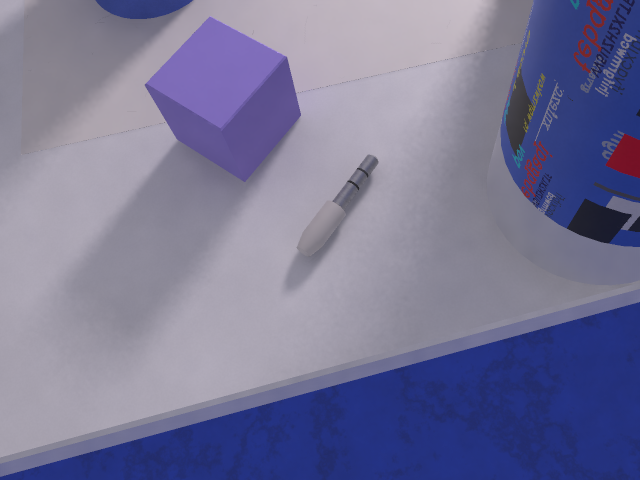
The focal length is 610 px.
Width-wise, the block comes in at 2.4 in.
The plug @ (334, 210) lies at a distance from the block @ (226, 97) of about 2.6 in.
